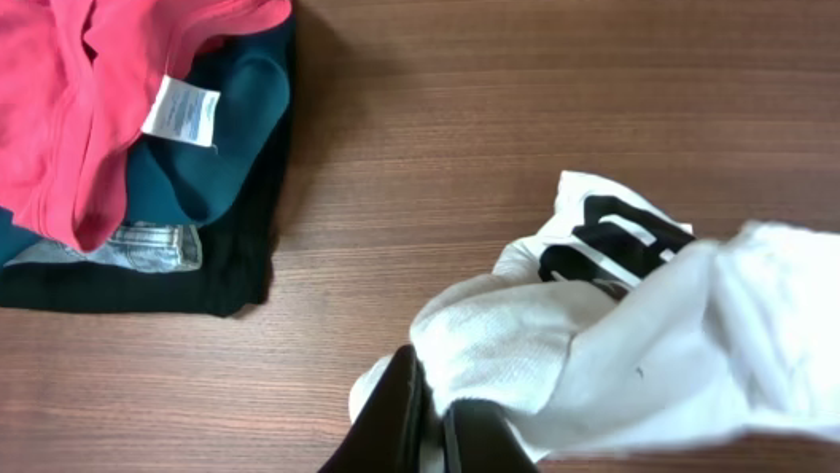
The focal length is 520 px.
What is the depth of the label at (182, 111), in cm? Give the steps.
Actual size ≈ 3.2 cm
Edges: (175, 139), (189, 85)
Size in pixels = √((189 − 175)² + (139 − 85)²) = 56 px
Depth = focal length × actual size / size in pixels = 520 × 3.2 / 56 = 29.7 cm
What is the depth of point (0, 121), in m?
0.285
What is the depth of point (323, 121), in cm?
41.6
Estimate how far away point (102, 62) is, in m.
0.280
